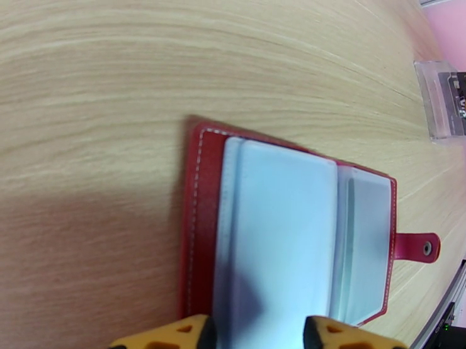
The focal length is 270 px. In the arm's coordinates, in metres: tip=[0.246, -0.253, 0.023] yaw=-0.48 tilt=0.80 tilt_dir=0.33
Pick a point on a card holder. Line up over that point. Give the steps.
Card holder: pixel (216, 279)
Where the gripper would land: (248, 319)
Gap right in the image ≈ -0.012 m
Gap up in the image ≈ 0.017 m
Image right, in the arm's axes = (cos(yaw), sin(yaw)) = (cos(-0.48), sin(-0.48)) = (0.887, -0.462)
Image up, in the arm's axes = (-sin(yaw), cos(yaw)) = (0.462, 0.887)
Move = gap right × image right + gap up × image up = -0.012 × (0.887, -0.462) + 0.017 × (0.462, 0.887) = (-0.003, 0.021) m
Target = tip + move = (0.246, -0.253) + (-0.003, 0.021) = (0.243, -0.232) m
Length of the move = √((-0.003)² + 0.021²) = 0.021 m
Lined up before moving (within 0.02 m)? 0.021 ≥ 0.02, so no
